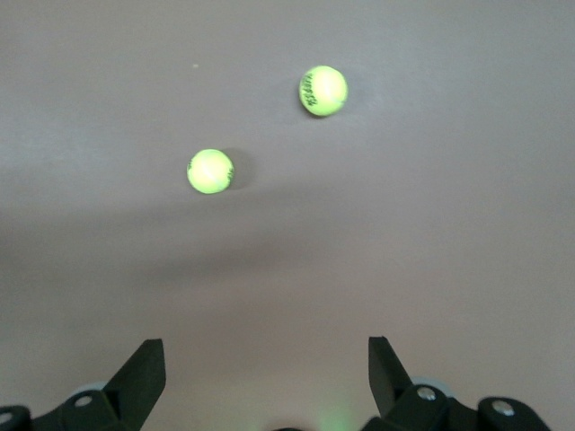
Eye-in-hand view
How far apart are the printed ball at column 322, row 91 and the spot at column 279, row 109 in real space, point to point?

8.9 cm or so.

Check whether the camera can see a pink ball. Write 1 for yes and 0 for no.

0

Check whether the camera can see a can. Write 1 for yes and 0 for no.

0

